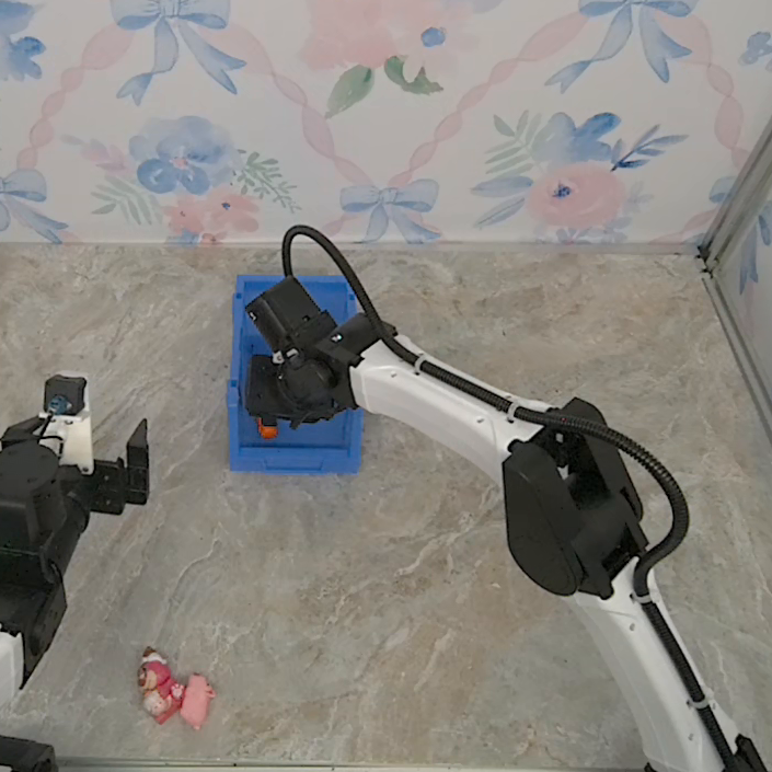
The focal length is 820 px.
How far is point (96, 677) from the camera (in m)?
0.847
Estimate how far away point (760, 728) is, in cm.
81.6
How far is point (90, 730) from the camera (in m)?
0.813
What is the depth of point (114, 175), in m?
1.167
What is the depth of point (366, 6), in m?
0.976
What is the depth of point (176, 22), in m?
0.989
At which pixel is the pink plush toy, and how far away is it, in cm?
(168, 699), 79.9 cm
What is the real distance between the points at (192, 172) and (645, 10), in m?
0.611
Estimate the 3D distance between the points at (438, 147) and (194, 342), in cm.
43.0
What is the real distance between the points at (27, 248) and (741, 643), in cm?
104.3
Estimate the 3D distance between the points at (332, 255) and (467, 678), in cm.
46.0
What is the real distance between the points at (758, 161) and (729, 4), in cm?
24.8
